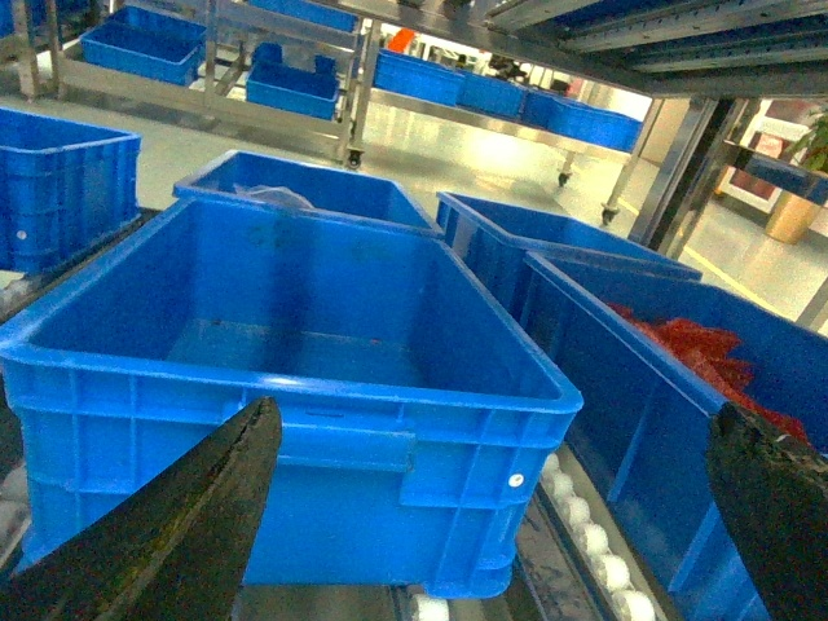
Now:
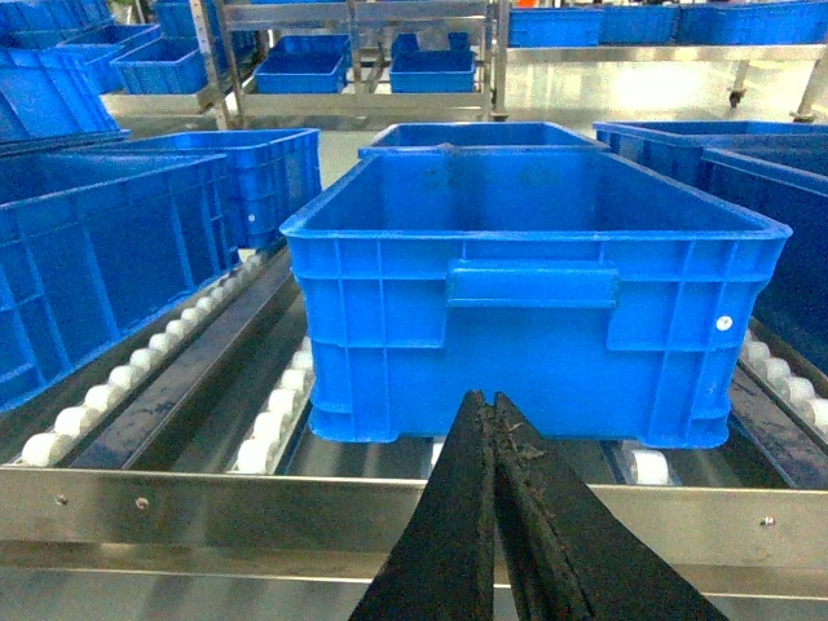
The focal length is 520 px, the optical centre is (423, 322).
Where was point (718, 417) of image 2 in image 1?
[502, 566]
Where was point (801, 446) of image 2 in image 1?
[571, 598]
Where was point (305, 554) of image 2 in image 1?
out of view
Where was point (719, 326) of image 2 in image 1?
[512, 483]
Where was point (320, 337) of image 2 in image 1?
[42, 475]
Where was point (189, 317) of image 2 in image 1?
out of view
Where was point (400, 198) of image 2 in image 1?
[217, 249]
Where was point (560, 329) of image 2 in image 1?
[350, 482]
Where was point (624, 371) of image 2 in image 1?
[414, 524]
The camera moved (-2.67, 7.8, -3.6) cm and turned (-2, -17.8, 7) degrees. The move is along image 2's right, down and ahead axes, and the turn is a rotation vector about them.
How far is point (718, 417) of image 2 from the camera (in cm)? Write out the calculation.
In image 1: (502, 566)
Lens distortion: small
Corrected for the turn = (502, 566) rotated by (2, 17.8, -7) degrees = (711, 547)
Shift in y = 547 - 417 = 130 px
Pixels from centre = 547 - 322 = 225 px
Depth = (focal length * move down - pixels from centre * move ahead) / shift = (520 * 7.8 - 225 * (-3.6)) / 130 = (4056 - (-810)) / 130 = 4866 / 130 = 37.4 cm
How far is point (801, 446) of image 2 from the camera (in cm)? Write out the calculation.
In image 1: (571, 598)
Lens distortion: small
Corrected for the turn = (571, 598) rotated by (2, 17.8, -7) degrees = (803, 585)
Shift in y = 585 - 446 = 139 px
Pixels from centre = 585 - 322 = 263 px
Depth = (focal length * move down - pixels from centre * move ahead) / shift = (520 * 7.8 - 263 * (-3.6)) / 139 = (4056 - (-946.8)) / 139 = 5002.8 / 139 = 36.0 cm
